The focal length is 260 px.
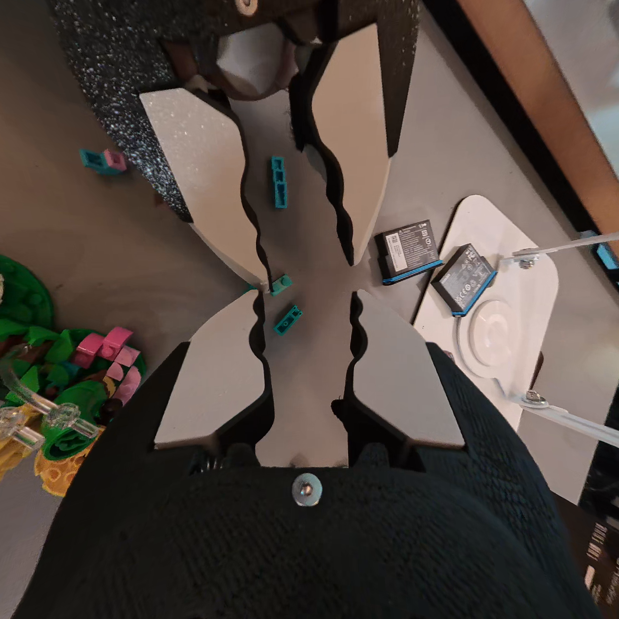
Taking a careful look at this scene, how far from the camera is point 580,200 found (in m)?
0.282

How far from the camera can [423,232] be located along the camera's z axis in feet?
0.690

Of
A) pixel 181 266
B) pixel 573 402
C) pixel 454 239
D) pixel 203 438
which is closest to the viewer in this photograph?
pixel 203 438

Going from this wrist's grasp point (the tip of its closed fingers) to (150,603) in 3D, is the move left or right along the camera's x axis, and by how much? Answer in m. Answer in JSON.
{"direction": "left", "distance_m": 0.023}

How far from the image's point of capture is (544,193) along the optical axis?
0.284 m

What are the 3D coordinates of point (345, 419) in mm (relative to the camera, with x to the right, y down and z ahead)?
(11, 33, 78)

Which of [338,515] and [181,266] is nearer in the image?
[338,515]

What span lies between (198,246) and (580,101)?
0.337 meters

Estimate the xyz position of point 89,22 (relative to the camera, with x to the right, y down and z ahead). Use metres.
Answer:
(-0.055, -0.072, 0.065)

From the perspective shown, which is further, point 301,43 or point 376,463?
point 301,43

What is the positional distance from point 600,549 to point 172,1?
1.570 ft

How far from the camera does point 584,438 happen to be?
0.318 metres

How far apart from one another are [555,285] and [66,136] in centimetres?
43.1

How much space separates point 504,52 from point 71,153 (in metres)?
0.330

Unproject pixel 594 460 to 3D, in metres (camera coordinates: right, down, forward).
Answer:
(1.337, 0.708, 1.217)

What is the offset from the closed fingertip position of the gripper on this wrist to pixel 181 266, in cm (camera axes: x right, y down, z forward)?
(-7.6, -1.8, 1.1)

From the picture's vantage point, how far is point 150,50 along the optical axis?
0.070 m

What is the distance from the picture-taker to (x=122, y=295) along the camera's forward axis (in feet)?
0.475

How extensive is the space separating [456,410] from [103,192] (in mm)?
190

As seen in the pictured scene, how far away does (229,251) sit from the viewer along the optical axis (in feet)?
0.377

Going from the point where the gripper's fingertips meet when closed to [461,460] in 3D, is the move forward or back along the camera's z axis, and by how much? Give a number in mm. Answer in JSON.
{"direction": "back", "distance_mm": 86}

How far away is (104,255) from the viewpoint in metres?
0.142

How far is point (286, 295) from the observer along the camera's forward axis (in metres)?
0.180

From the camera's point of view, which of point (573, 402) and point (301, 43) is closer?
point (301, 43)

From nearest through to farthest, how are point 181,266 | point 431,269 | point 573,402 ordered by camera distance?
point 181,266 → point 431,269 → point 573,402

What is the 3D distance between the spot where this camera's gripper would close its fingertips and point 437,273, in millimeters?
141

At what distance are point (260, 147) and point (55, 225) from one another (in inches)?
4.85
